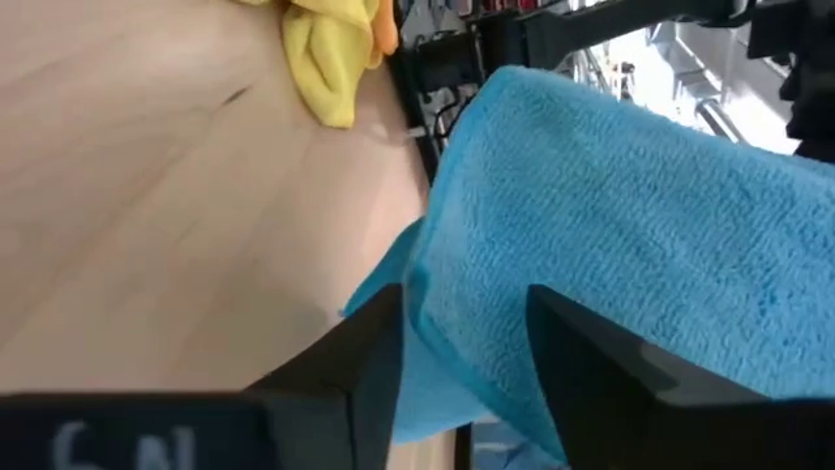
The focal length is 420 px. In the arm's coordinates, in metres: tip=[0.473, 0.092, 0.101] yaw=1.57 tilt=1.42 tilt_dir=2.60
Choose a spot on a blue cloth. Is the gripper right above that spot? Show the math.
Blue cloth: at (668, 222)
Where the gripper would land: (456, 304)
Error right in the image ≈ 0.010 m
Error up in the image ≈ 0.022 m
Image right, in the arm's axes = (cos(yaw), sin(yaw)) = (cos(1.57), sin(1.57)) = (0.001, 1.000)
Image up, in the arm's axes = (-sin(yaw), cos(yaw)) = (-1.000, 0.001)
Move = error right × image right + error up × image up = 0.010 × (0.001, 1.000) + 0.022 × (-1.000, 0.001) = (-0.022, 0.010) m
Goal = tip + move = (0.473, 0.092) + (-0.022, 0.010) = (0.451, 0.102) m
Length of the move = √((-0.022)² + 0.010²) = 0.024 m
Lined up (within 0.02 m)? 0.024 ≥ 0.02, so no
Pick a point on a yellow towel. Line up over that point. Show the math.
Yellow towel: at (341, 38)
Where the gripper would land: (456, 304)
Error right in the image ≈ 0.023 m (measured parallel to the ground, though from here the point appears left of the landing spot)
Error up in the image ≈ 0.213 m
Image right, in the arm's axes = (cos(yaw), sin(yaw)) = (cos(1.57), sin(1.57)) = (0.001, 1.000)
Image up, in the arm's axes = (-sin(yaw), cos(yaw)) = (-1.000, 0.001)
Move = error right × image right + error up × image up = 0.023 × (0.001, 1.000) + 0.213 × (-1.000, 0.001) = (-0.213, 0.023) m
Goal = tip + move = (0.473, 0.092) + (-0.213, 0.023) = (0.260, 0.115) m
Length of the move = √((-0.213)² + 0.023²) = 0.214 m
Lined up to begin with (within 0.02 m)? 0.214 ≥ 0.02, so no
